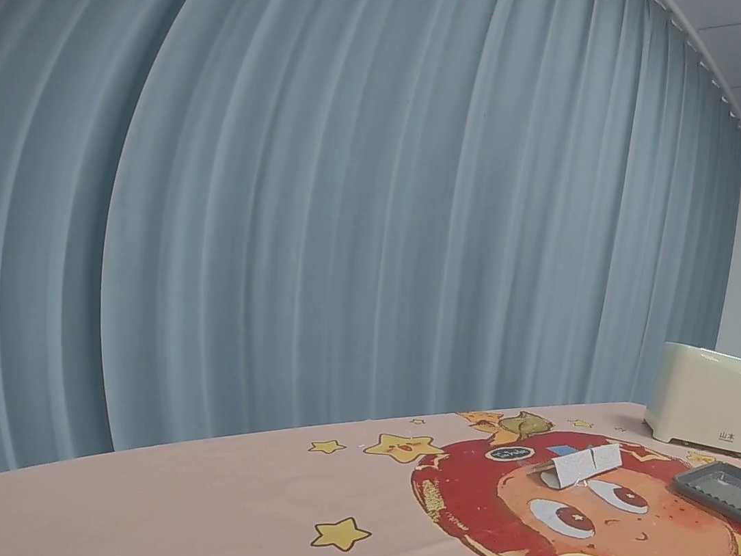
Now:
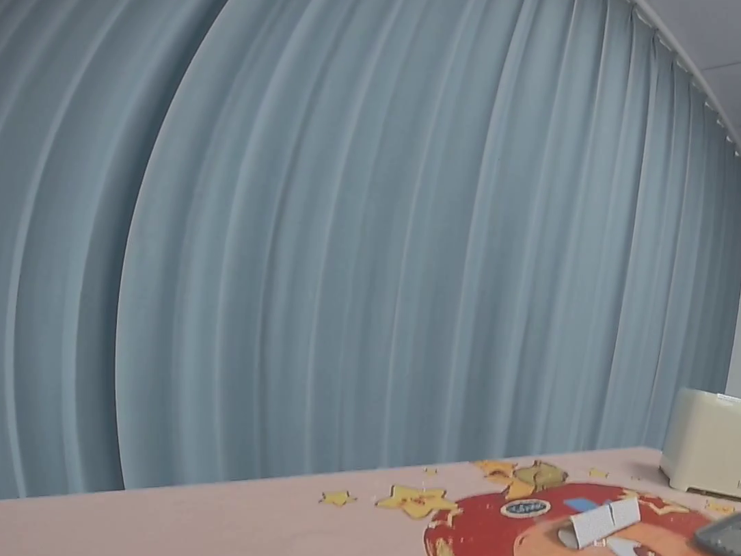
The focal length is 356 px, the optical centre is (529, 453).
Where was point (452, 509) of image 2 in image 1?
[438, 454]
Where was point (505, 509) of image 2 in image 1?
[490, 454]
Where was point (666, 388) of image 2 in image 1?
[654, 346]
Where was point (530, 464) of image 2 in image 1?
[515, 414]
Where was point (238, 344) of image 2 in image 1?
[223, 306]
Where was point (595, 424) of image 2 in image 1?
[582, 381]
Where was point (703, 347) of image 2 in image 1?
[692, 307]
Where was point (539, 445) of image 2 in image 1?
[526, 402]
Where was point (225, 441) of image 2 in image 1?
[212, 404]
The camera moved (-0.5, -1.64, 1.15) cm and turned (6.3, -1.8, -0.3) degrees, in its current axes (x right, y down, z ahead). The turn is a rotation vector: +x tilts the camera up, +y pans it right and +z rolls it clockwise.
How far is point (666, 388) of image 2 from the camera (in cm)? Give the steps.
Same point in image 1: (654, 346)
Lens distortion: small
With the camera's turn undone = (654, 346) rotated by (-6.3, 1.8, 0.3) degrees = (664, 387)
Shift in x = 664 - 666 = -2 px, too small to triangulate
Depth by eye ≈ 183.6 cm
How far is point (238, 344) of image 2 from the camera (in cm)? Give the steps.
Same point in image 1: (223, 306)
Lens distortion: too large to triangulate
Depth by eye ≈ 61.8 cm
